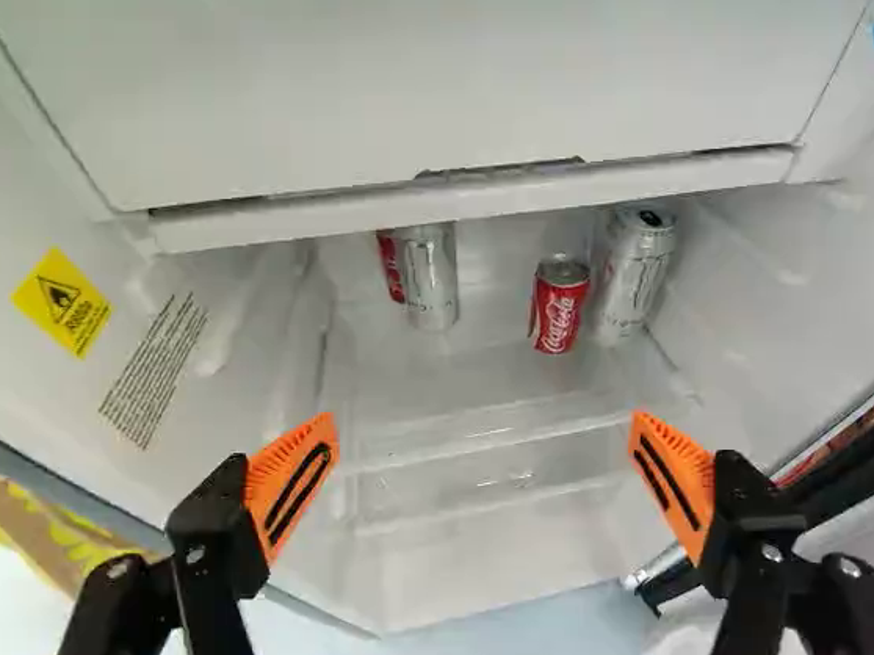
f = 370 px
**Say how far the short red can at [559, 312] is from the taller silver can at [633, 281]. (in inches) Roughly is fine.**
3 in

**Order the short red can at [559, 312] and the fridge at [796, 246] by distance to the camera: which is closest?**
the fridge

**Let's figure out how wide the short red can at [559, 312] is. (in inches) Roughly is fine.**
2 in

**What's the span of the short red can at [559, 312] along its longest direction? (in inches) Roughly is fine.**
4 in

